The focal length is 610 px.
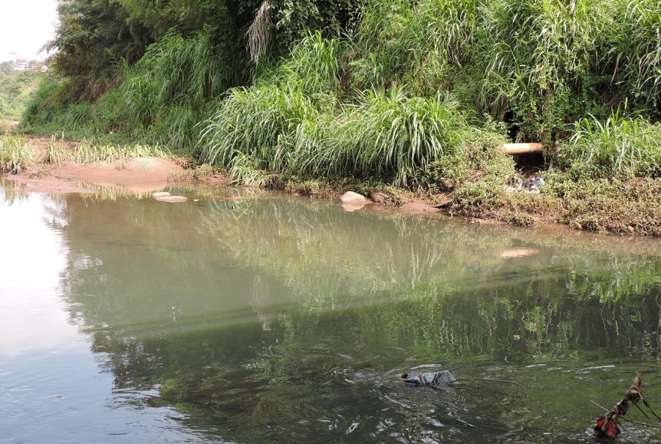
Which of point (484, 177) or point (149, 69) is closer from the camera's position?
point (484, 177)

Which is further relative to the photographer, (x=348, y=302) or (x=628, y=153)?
(x=628, y=153)

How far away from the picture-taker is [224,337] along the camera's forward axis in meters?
3.84

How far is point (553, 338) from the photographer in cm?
378

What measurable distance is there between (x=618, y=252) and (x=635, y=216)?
1013 millimetres

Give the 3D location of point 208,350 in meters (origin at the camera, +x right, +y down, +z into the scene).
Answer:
(-0.73, 0.77, 3.64)

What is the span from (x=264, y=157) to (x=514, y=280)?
6.23 m

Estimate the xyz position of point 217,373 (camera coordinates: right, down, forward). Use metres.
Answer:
(-0.62, 0.82, 3.34)

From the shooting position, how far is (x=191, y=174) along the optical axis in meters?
11.1

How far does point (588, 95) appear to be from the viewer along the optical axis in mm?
8891

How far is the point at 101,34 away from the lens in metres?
19.1

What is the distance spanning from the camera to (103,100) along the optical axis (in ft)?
58.7

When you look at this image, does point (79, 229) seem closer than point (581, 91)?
Yes

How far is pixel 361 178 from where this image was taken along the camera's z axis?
31.0ft

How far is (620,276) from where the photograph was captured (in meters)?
5.23

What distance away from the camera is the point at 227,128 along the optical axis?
433 inches

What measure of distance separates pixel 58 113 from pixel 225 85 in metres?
9.64

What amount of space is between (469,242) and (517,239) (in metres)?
0.55

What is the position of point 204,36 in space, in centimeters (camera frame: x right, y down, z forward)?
(-277, -409, 1348)

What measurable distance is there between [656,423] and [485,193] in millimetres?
5354

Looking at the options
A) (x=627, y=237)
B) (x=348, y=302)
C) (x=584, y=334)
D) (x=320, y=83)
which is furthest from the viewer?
(x=320, y=83)

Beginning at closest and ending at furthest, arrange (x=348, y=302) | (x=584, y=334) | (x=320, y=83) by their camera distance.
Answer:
(x=584, y=334) < (x=348, y=302) < (x=320, y=83)

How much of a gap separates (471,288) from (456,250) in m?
1.43
